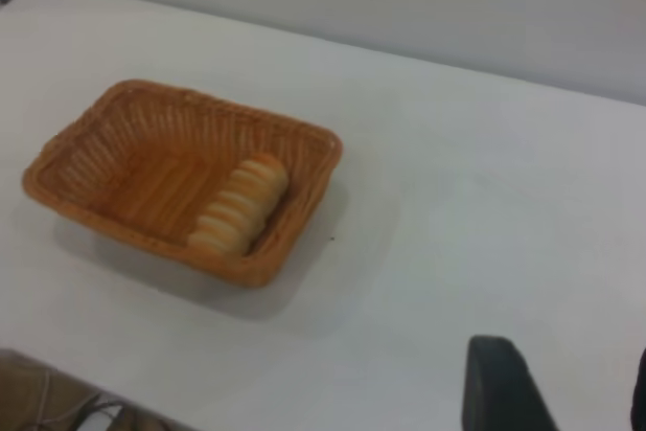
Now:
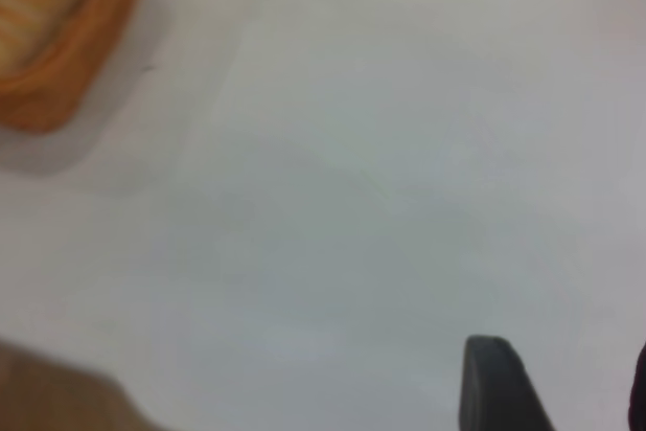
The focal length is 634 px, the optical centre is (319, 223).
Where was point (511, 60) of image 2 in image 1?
[642, 233]
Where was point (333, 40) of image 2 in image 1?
[480, 215]
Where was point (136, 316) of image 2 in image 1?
out of view
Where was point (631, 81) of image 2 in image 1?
out of view
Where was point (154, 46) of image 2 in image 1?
[336, 221]
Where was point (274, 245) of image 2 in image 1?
[426, 391]
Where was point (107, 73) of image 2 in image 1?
[300, 243]
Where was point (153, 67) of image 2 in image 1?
[334, 238]
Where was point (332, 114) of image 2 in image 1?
[478, 279]
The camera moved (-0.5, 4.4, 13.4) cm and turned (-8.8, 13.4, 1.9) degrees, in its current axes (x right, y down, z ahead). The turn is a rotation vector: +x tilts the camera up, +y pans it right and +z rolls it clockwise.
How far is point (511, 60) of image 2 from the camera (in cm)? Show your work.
Match in image 1: (642, 233)
Lens distortion: small
Without the rotation = (642, 233) rotated by (8.8, -13.4, -1.9) degrees = (473, 130)
Shift in y = 130 - 60 = 70 px
Pixels from centre = 130 - 223 = -93 px
Depth = (focal length * move down - pixels from centre * move ahead) / shift = (634 * 4.4 - (-93) * 13.4) / 70 = (2789.6 - (-1246.2)) / 70 = 4035.8 / 70 = 57.7 cm
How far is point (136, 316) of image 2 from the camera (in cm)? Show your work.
Match in image 1: out of view, so can't triangulate
Depth by eye: about 43.7 cm
